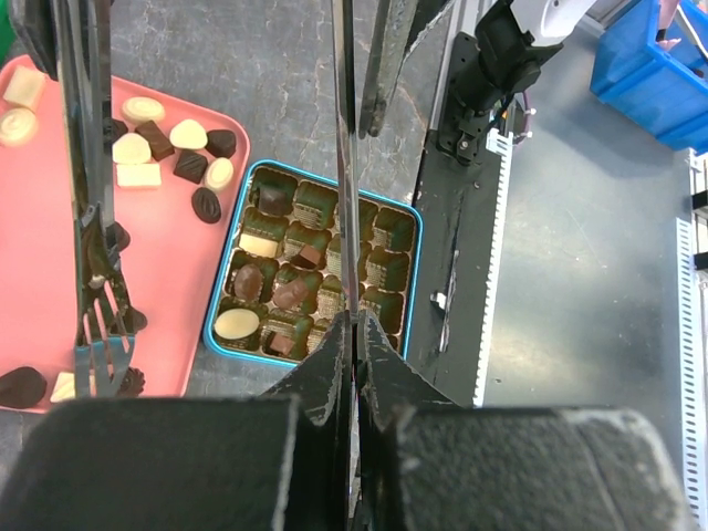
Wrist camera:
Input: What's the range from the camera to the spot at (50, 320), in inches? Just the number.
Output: 14.1
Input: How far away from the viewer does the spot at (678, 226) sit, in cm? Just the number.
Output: 70.5
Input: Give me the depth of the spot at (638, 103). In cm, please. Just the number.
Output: 68.2
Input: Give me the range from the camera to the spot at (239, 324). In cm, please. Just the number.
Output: 39.5
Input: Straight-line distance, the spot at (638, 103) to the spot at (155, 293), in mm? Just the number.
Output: 749
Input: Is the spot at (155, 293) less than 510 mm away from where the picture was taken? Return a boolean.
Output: True
